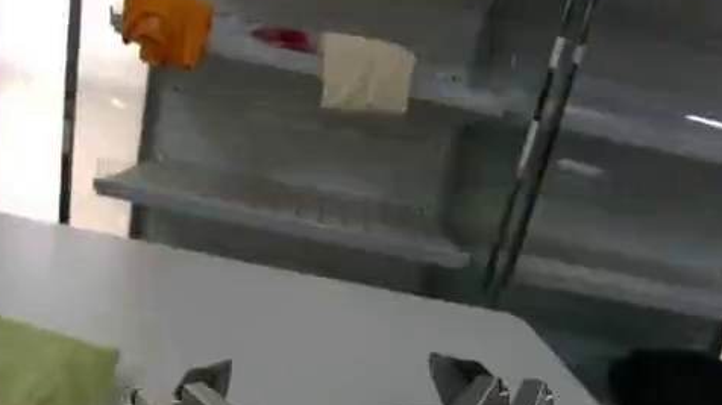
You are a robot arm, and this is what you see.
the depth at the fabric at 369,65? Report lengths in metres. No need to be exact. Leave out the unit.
1.07

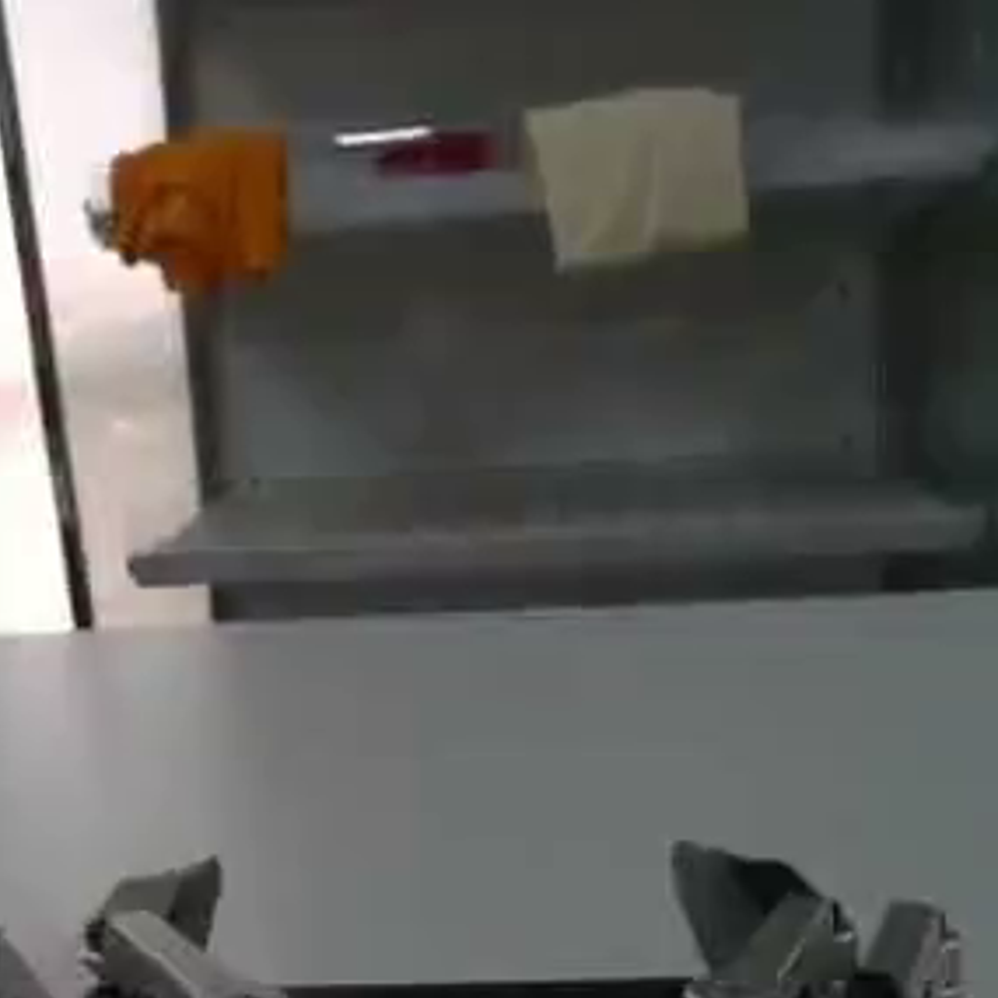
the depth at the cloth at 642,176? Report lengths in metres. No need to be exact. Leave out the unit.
1.11

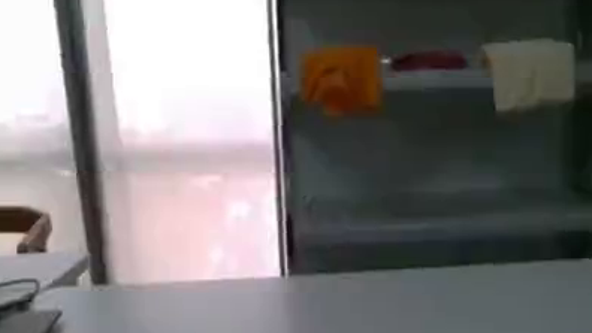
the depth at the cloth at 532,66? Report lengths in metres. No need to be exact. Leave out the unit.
1.13

